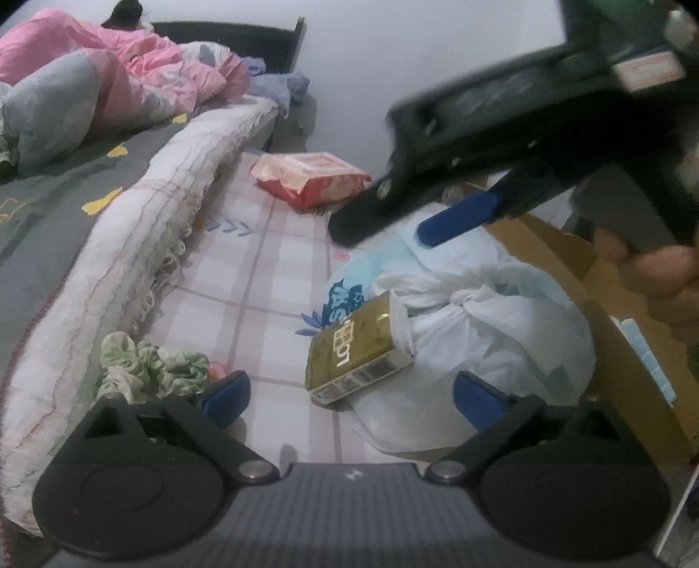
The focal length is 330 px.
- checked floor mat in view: Yes
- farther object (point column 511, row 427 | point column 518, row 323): point column 518, row 323
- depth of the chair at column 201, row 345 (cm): Chair not found
